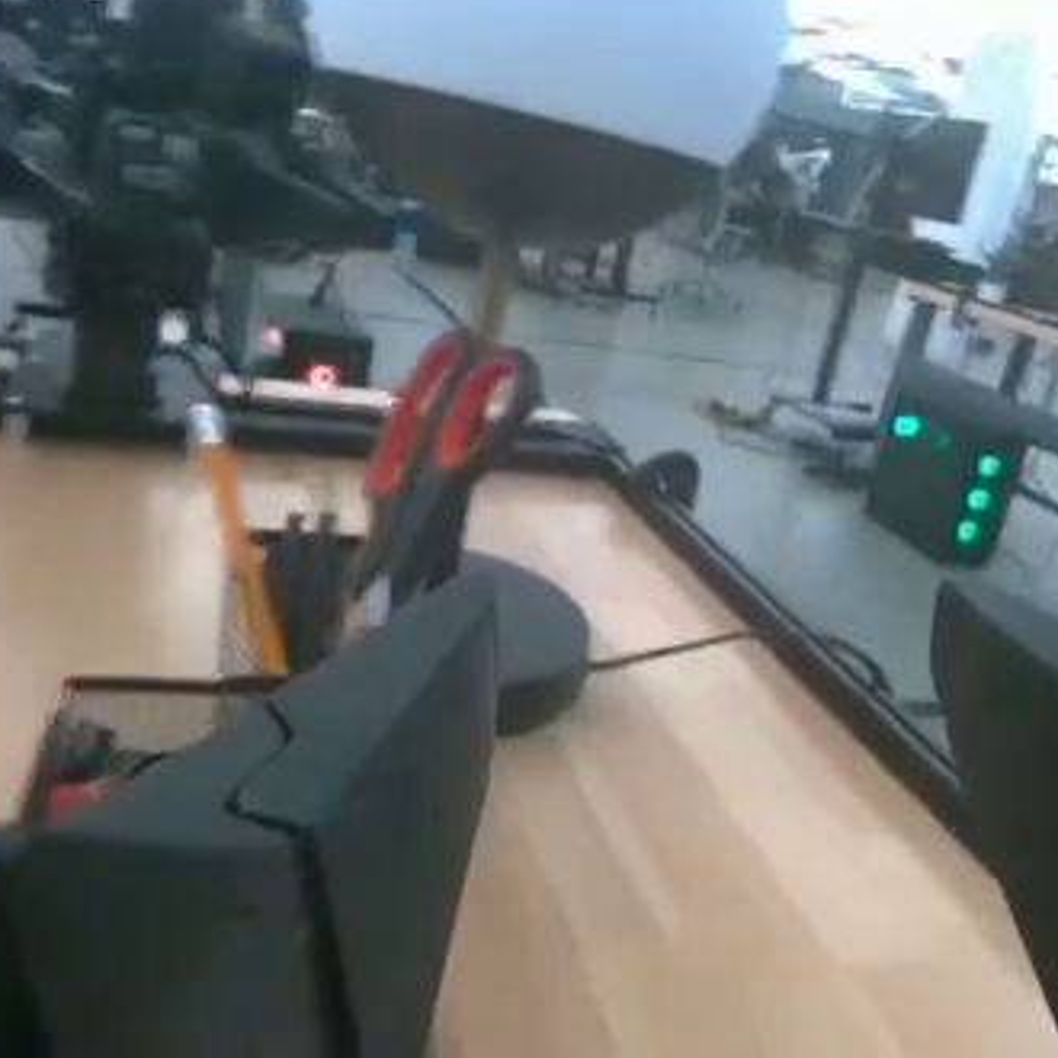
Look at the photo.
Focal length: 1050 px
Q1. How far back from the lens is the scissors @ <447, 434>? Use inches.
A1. About 13.7 in.

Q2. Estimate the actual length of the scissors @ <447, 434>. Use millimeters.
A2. About 98 mm.

